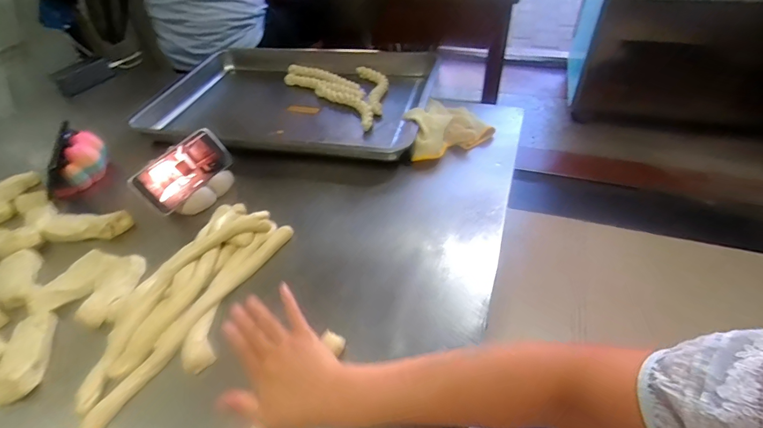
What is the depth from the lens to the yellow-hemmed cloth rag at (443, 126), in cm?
68.1
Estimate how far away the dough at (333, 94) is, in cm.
85.7
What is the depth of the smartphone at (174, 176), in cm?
62.4
